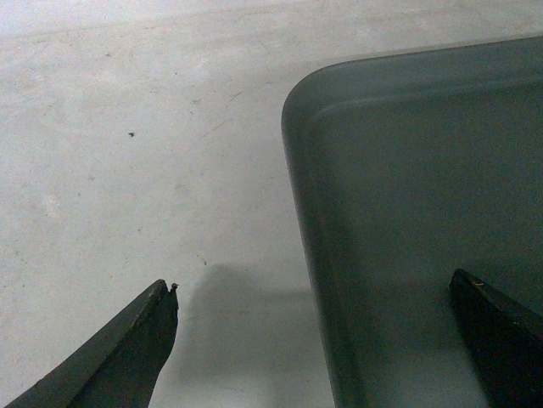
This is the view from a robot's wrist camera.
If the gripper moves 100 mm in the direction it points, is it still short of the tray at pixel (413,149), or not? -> no
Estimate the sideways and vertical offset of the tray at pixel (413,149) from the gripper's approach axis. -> right by 47 mm and up by 22 mm
